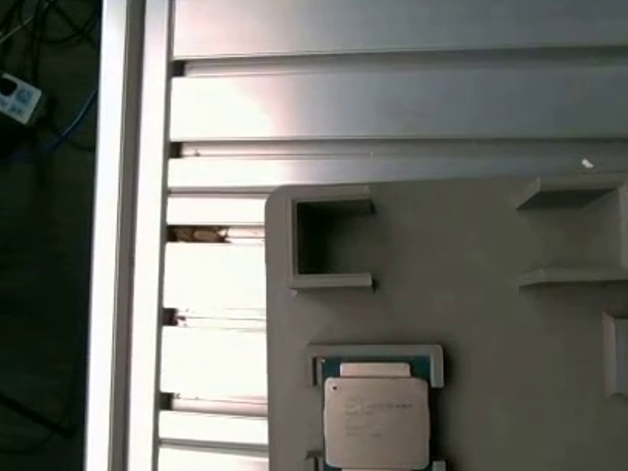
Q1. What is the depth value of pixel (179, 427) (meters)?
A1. around 0.277 m

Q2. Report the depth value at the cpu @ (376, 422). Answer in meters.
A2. around 0.245 m

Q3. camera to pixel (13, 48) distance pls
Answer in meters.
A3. around 1.160 m

